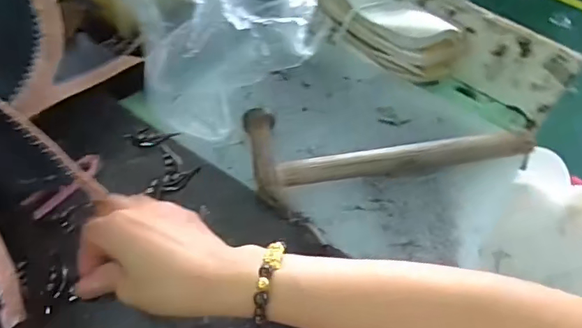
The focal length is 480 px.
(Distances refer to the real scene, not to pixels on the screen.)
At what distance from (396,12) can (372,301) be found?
0.308m

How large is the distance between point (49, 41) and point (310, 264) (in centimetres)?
24.6

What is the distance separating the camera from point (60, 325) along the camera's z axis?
32.9 centimetres

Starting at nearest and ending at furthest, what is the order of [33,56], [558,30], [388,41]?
[33,56] < [388,41] < [558,30]

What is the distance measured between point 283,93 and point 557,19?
1.645m

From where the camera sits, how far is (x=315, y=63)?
50.0 centimetres

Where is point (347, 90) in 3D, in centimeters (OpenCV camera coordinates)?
(5.6, -7.3, 47.6)

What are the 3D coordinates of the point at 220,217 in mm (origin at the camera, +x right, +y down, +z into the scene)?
(-57, 43, 385)

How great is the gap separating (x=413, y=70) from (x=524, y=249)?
1.295ft

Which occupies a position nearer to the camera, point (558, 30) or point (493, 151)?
point (493, 151)

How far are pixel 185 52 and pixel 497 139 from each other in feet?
0.915

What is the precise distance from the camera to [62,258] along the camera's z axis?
0.357m

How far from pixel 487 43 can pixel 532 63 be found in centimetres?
4.7

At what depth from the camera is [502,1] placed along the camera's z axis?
6.117ft

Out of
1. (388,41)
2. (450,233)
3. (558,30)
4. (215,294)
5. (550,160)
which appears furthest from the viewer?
(558,30)

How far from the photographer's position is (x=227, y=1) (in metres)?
0.438

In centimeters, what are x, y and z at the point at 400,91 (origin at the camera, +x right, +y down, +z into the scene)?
(10.9, -7.2, 47.7)

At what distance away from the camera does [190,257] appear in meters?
0.291

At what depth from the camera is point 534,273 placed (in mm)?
711

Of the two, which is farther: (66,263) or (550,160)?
(550,160)

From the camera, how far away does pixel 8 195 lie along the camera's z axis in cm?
37.5

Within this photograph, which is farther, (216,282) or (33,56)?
(33,56)

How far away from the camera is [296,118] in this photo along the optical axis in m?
0.447
